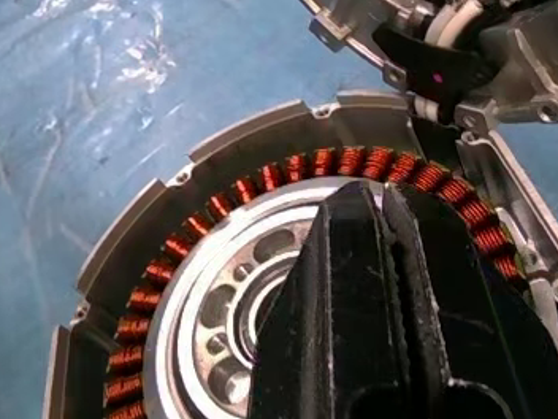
Operator: I'm wondering how far the surface at [414, 89] is from the surface at [263, 384].
Robot: ~6.7 centimeters
Operator: Estimate the distance that separates the surface at [118, 81] and the surface at [466, 238].
Robot: ~19.3 centimeters
Operator: Which object has the greater depth, the surface at [114, 242] or the surface at [263, 384]?
Robot: the surface at [114, 242]
Operator: What's the as-the-crow-flies distance from the surface at [398, 7] to the surface at [114, 242]?
Robot: ~7.5 centimeters
Operator: Identify the one closer to the camera: the surface at [444, 103] or the surface at [118, 81].
Robot: the surface at [444, 103]
Operator: How do the surface at [414, 89] and the surface at [466, 238] compare, which is closer to the camera?
Robot: the surface at [466, 238]
